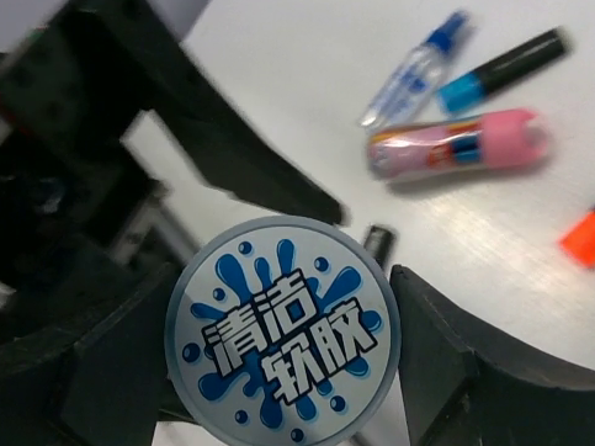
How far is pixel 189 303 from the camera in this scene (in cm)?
13.0

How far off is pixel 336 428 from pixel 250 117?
1.516 feet

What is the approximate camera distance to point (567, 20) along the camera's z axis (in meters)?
0.38

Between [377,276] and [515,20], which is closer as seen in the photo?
[377,276]

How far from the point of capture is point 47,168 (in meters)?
0.17

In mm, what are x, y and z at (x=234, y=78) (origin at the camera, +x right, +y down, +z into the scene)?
(-75, -174, 579)

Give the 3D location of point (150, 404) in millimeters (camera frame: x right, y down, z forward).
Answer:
(-36, 45, 120)

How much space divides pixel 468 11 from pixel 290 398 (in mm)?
418

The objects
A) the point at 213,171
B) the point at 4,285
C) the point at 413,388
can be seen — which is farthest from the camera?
the point at 213,171

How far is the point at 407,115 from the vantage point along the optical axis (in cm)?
43.1

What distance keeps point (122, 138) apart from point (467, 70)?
12.98 inches

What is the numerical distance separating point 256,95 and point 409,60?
0.638 ft

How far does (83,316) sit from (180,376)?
0.04m

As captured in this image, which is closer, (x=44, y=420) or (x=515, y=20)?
(x=44, y=420)

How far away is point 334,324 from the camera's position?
127 millimetres

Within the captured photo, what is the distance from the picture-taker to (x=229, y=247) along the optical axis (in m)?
0.13

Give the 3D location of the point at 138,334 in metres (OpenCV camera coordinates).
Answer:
(-0.036, 0.025, 0.111)

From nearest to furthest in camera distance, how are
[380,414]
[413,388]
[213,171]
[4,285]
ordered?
[413,388]
[4,285]
[213,171]
[380,414]

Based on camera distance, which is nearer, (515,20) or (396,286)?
(396,286)

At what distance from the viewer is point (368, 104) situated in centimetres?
46.3

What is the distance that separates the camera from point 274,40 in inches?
22.00

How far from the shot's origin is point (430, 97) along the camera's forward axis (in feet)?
1.41

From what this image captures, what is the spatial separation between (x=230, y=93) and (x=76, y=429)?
532mm
